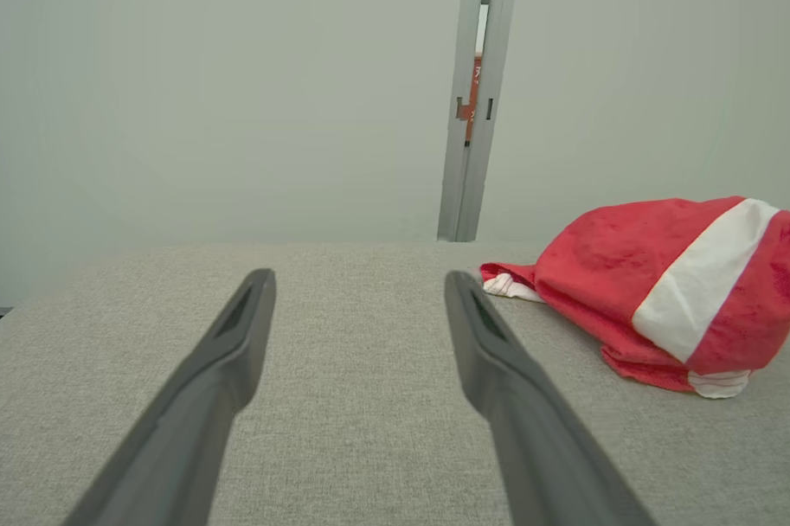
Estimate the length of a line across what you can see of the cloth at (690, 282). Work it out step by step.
True size ≈ 16.6 cm
Edges: (580, 217), (785, 339)
Size in pixels = √((785 − 580)² + (339 − 217)²) = 239 px
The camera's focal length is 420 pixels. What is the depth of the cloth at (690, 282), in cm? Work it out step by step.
Distance from the camera = focal length × true size / size in pixels = 420 × 16.6 / 239 = 29.2 cm
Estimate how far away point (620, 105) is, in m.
0.705
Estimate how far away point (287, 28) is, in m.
0.663
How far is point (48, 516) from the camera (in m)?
0.212
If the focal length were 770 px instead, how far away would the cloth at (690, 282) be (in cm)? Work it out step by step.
Distance from the camera = focal length × true size / size in pixels = 770 × 16.6 / 239 = 53.5 cm
